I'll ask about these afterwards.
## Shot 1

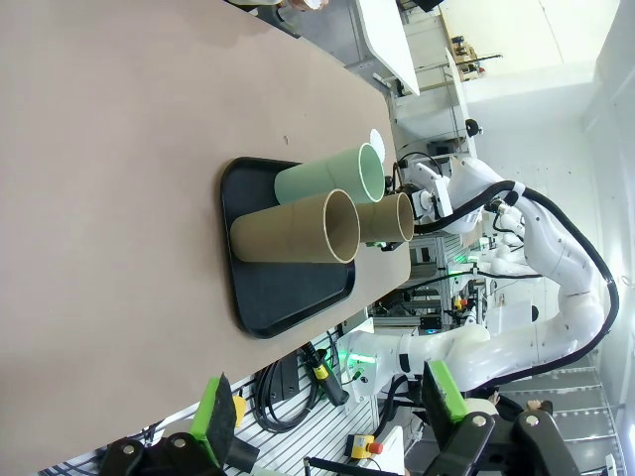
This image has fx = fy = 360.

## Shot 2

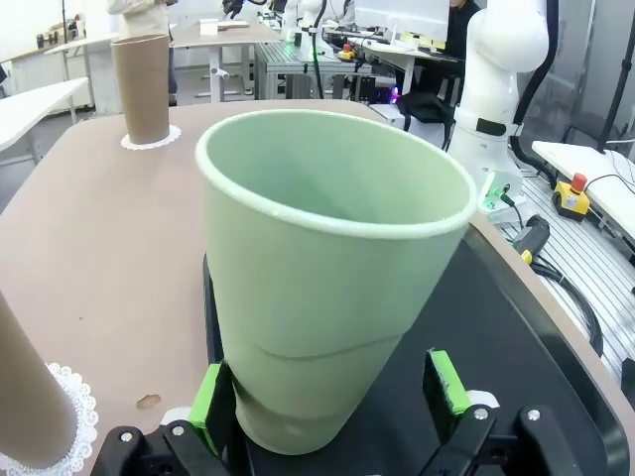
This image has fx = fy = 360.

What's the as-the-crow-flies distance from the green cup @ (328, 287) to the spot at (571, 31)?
Just about 337.8 cm.

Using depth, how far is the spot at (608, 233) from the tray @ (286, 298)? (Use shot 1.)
About 471.5 cm.

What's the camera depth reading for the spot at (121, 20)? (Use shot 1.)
Roughly 33.8 cm.

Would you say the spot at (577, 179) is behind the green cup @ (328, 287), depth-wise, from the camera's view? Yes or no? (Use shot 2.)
Yes.

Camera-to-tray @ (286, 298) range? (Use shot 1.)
Roughly 57.0 cm from the viewpoint.

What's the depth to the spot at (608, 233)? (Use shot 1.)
The spot at (608, 233) sits about 345.6 cm away.

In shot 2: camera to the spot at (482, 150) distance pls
Looks like 60.3 cm.

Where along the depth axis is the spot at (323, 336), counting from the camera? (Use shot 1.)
91.7 cm from the camera.

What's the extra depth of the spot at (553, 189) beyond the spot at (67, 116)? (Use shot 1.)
412.6 cm, approximately.

